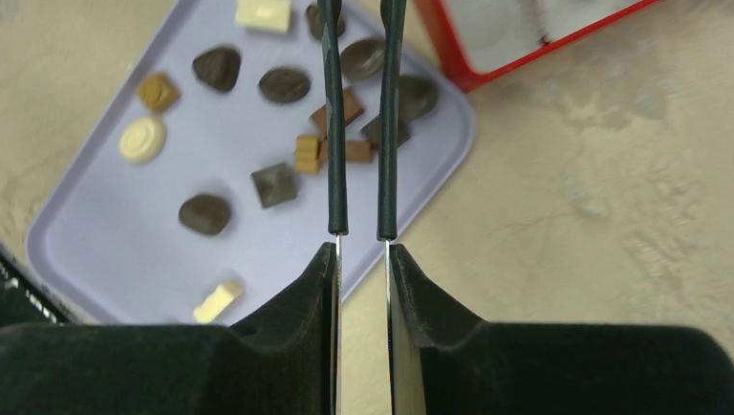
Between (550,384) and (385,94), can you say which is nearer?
(550,384)

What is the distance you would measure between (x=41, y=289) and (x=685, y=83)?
0.511 meters

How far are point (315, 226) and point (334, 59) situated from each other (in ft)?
0.610

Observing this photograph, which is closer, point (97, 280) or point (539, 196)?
point (539, 196)

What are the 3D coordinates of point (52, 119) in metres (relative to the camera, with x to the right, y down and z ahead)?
(-0.239, -0.067, 0.312)

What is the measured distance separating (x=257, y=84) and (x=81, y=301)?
0.222 m

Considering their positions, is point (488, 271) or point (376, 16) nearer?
point (376, 16)

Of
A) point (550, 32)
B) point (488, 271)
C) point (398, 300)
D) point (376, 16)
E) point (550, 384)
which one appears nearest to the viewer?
point (550, 384)

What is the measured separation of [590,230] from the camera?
0.993ft

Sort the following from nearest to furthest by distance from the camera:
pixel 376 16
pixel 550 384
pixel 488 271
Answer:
pixel 550 384, pixel 376 16, pixel 488 271

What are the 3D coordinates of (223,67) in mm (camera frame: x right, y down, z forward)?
(-99, -96, 285)

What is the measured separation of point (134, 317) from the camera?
1.082 ft

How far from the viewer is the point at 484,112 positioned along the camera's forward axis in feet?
0.964

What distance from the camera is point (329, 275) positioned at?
0.110 m

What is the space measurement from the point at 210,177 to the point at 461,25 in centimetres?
20.9

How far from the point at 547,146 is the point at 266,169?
20.0 centimetres

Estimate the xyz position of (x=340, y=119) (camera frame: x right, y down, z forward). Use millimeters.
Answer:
(-9, -29, 135)

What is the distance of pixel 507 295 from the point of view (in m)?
0.313

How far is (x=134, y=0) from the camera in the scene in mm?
296

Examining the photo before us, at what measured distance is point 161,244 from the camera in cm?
31.9

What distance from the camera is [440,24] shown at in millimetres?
244

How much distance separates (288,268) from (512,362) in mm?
295

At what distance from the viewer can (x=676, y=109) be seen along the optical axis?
0.287 m
